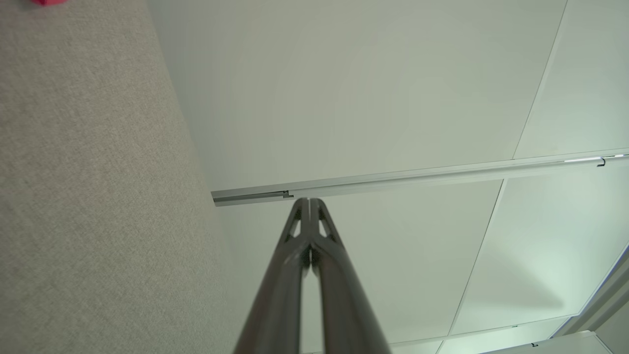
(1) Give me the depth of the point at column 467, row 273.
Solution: Roughly 106.9 cm.
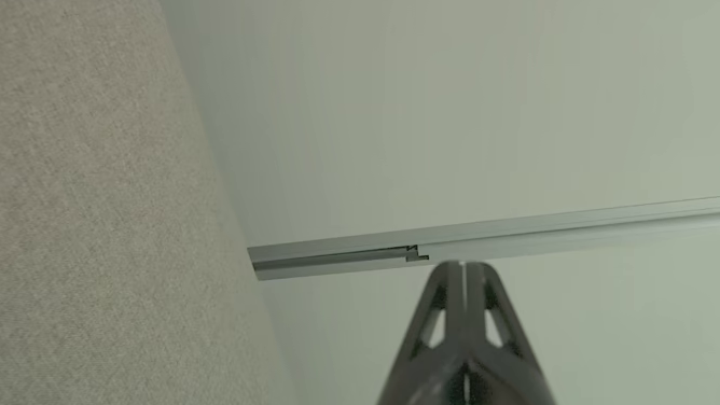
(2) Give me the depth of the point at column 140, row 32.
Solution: Roughly 35.6 cm.
